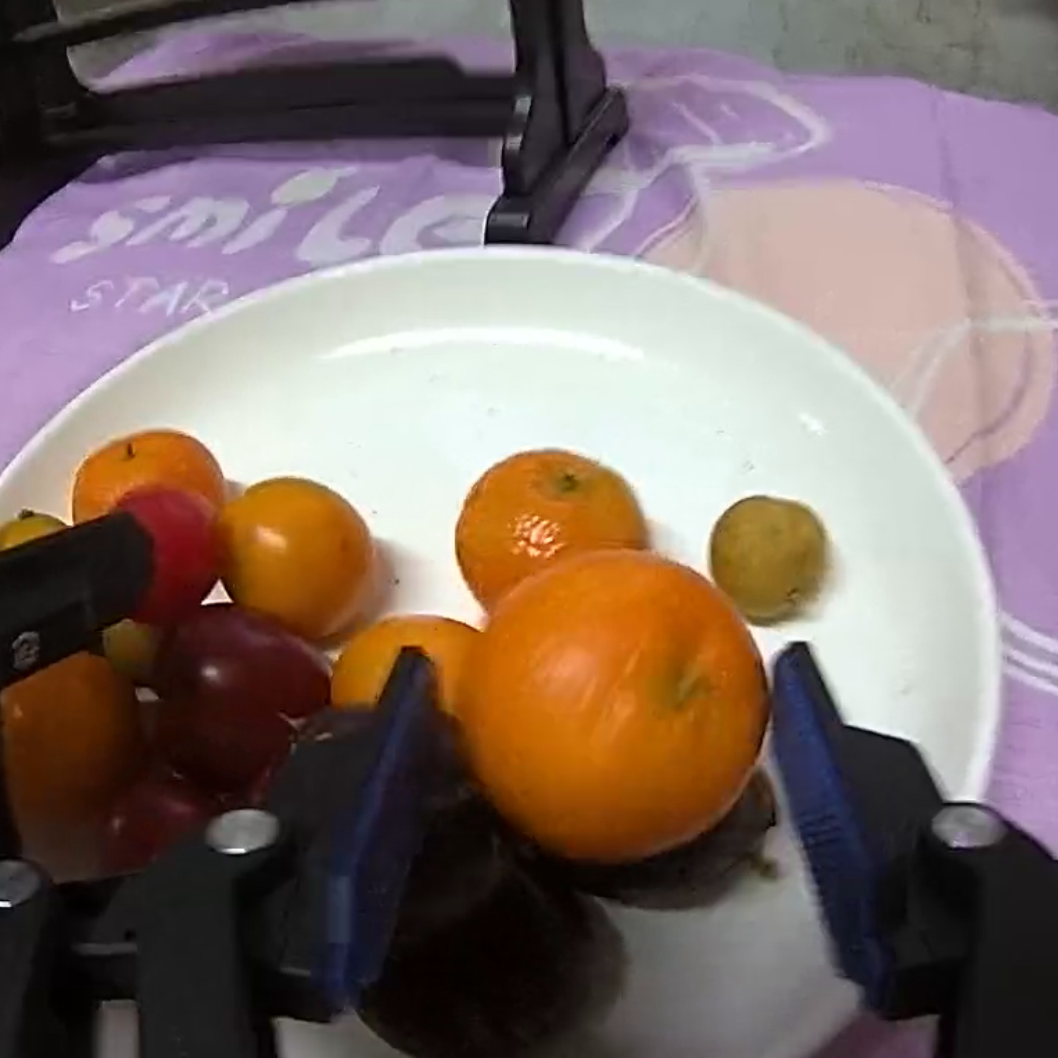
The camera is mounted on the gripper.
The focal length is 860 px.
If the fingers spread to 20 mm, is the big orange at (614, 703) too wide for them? Yep.
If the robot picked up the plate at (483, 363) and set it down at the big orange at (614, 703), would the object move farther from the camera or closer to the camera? Closer.
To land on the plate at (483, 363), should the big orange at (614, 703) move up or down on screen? Up.
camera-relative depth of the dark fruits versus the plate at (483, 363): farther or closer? Closer.
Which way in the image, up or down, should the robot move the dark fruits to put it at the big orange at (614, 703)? Up.
